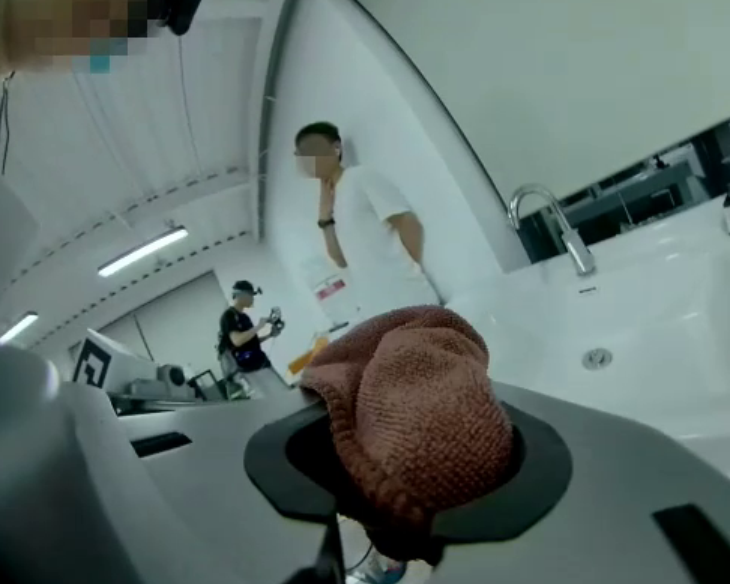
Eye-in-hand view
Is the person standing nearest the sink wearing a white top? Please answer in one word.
Yes
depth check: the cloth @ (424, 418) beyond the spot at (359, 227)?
Nope
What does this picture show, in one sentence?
It shows a tilted close-up view of a brown cloth held by a gripper beside a white sink, with two people standing in the bright room behind it.
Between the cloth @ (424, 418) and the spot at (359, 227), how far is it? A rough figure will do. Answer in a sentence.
The vector from the spot at (359, 227) to the cloth @ (424, 418) has a length of 92 centimeters.
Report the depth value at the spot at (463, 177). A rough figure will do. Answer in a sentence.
The camera is separated from the spot at (463, 177) by 66 centimeters.
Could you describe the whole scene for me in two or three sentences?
A gripper with dark, angular jaws holds a reddish-brown cloth in front of a white sink with a shiny metal faucet. A person in a white T-shirt stands by the wall with a hand raised to their face, while someone in dark clothes and a cap holds a device farther back. The room is white, with long bright lights on the ceiling.
